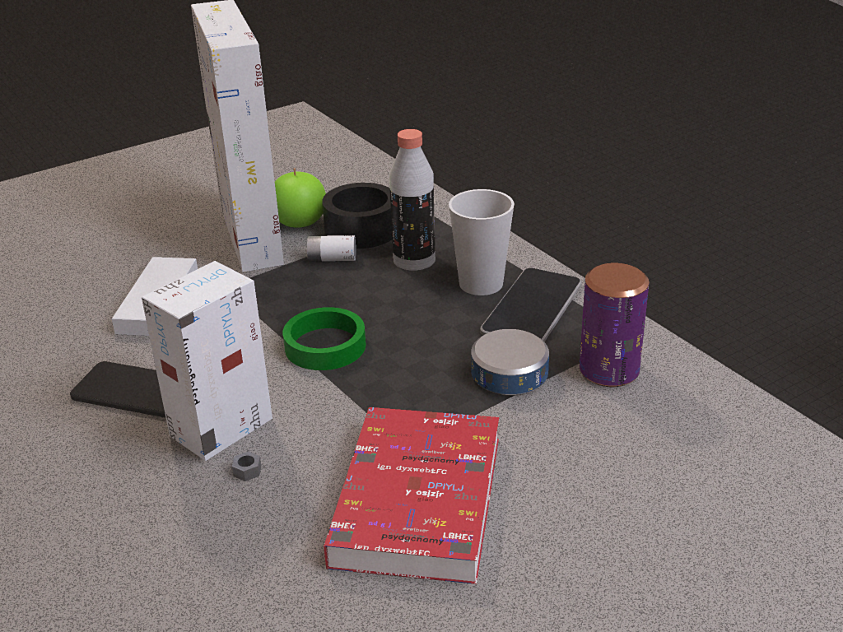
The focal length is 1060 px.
camera-to-box at (239, 132) distance:
4.2 ft
proximity winner pixel (569, 254) vs pixel (513, 343):
pixel (513, 343)
pixel (670, 325) depth value:
8.0 ft
depth at the can at (613, 324):
3.6 ft
measured depth of pixel (462, 0):
14.9 ft
